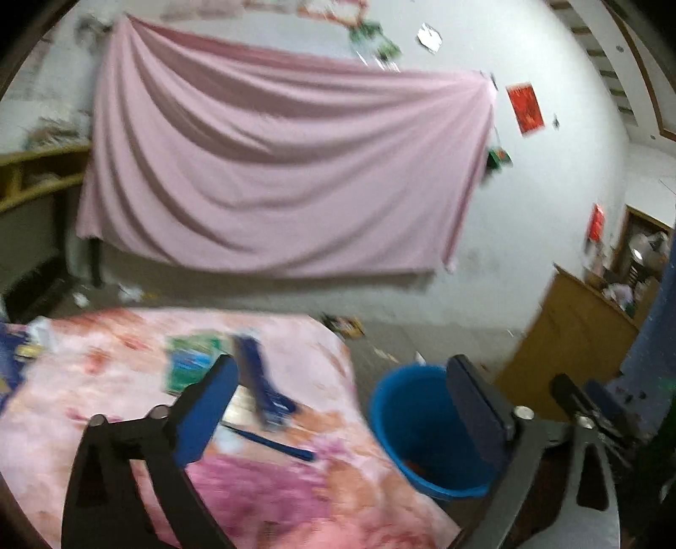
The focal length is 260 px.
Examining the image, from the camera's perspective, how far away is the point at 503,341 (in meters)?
1.69

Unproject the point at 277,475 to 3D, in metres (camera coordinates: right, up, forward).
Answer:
(-0.056, -0.171, 0.181)

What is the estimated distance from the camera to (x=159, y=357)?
26.1 cm

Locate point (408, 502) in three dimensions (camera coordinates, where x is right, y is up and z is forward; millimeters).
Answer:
(70, -224, 189)

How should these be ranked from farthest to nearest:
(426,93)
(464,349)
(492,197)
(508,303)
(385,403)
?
(508,303)
(464,349)
(492,197)
(426,93)
(385,403)

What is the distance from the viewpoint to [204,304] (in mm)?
1172

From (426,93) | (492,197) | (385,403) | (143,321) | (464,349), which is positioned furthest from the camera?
(464,349)

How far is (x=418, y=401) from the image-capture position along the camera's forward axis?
0.45 metres

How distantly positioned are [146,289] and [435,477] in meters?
1.40

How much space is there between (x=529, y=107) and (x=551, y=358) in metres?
1.53

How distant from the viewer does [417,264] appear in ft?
4.11

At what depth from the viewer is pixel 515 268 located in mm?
1571

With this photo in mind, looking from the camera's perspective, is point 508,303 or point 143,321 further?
point 508,303

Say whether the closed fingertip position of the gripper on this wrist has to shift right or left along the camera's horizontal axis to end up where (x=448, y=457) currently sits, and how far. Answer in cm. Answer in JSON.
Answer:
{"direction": "right", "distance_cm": 23.1}

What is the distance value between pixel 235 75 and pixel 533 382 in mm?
1540

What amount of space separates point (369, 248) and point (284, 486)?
3.464ft

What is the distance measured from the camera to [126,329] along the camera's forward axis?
0.27 meters

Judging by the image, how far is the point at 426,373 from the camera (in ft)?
1.49

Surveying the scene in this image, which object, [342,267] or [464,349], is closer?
[342,267]

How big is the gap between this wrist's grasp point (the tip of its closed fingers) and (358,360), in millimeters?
1045

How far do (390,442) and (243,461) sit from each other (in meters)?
0.41

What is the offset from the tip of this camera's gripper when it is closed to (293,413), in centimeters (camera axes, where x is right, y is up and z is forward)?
(-5.0, -10.4, 12.0)

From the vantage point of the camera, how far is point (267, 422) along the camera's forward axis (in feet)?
0.73

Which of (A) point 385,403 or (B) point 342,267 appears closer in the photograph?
(A) point 385,403

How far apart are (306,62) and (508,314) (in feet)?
7.08

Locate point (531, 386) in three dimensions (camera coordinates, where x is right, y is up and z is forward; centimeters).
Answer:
(65.1, -34.9, 65.4)

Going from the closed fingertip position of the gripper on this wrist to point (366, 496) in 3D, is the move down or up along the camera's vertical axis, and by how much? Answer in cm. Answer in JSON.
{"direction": "down", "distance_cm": 16.1}
